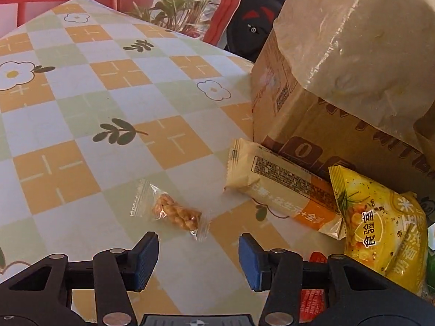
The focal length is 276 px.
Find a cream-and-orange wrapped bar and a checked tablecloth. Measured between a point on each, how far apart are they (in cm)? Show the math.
Cream-and-orange wrapped bar: pixel (284, 188), depth ≈ 21.9 cm
Checked tablecloth: pixel (74, 116), depth ≈ 22.5 cm
Gap in the image plane ≈ 19.1 cm
Depth gap = 22.5 - 21.9 = 0.6 cm
Distance = sqrt(gap in the image plane^2 + depth gap^2) = sqrt(19.1^2 + 0.6^2) = 19.1 cm
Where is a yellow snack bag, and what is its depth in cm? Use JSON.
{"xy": [383, 230], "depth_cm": 17.8}
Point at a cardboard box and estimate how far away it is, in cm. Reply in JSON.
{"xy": [368, 72], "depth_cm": 16.6}
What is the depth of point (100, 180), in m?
0.20
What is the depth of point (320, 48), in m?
0.17
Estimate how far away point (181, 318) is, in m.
0.06
